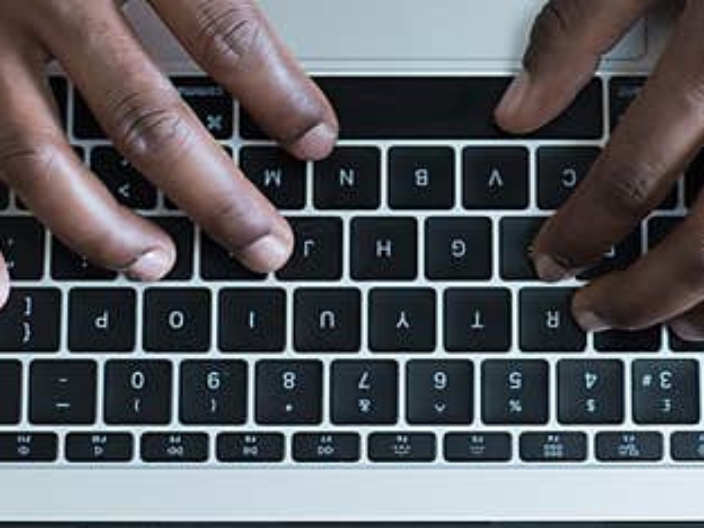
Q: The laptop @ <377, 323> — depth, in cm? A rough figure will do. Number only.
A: 61
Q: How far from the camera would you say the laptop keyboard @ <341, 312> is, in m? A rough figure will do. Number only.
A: 0.61
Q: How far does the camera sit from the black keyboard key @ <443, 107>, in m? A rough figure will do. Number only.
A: 0.62
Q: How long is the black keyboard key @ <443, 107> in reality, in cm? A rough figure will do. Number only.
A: 9
